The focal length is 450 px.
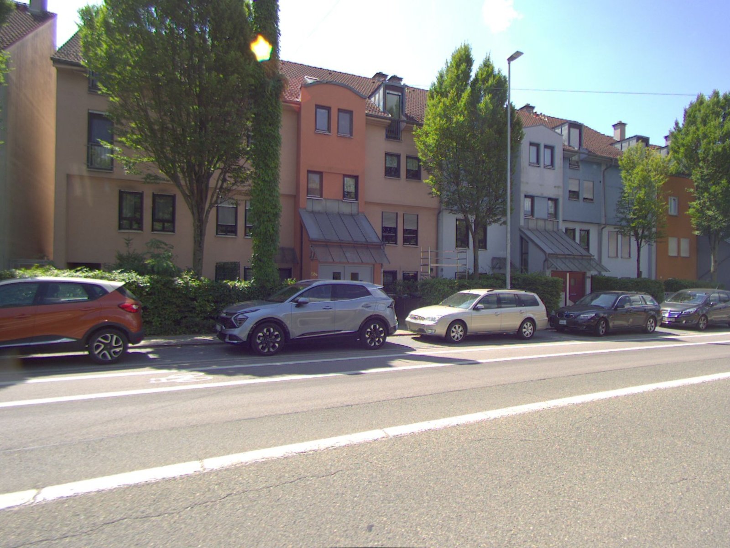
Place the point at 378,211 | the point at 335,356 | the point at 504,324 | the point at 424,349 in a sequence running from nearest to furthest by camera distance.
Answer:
1. the point at 335,356
2. the point at 424,349
3. the point at 504,324
4. the point at 378,211

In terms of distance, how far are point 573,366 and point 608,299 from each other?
30.6 ft

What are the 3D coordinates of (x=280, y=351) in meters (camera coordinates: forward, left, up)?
(10.17, 1.90, -1.69)

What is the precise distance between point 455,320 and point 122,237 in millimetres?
12902

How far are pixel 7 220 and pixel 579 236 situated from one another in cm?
2827

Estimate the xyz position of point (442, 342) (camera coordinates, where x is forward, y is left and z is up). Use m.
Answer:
(12.10, -2.11, -1.77)

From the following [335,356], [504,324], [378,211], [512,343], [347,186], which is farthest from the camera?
[378,211]

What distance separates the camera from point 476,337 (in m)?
13.2

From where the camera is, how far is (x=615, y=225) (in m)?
23.9

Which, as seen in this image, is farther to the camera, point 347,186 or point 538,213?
point 538,213

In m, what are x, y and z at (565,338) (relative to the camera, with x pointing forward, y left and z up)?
(13.33, -6.03, -1.85)

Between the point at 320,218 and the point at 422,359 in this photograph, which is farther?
the point at 320,218

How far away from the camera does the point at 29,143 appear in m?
18.7

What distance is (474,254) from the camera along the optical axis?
19215 mm

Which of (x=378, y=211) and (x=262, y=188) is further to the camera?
(x=378, y=211)

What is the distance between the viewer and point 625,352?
9.69 m

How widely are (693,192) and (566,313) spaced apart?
18941 mm

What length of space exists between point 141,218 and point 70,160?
9.61ft

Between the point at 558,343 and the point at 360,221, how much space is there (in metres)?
9.85

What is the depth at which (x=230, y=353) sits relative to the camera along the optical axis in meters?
9.80

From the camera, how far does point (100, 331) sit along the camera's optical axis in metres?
8.56

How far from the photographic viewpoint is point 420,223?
72.8 ft

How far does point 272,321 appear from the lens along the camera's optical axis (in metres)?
10.1
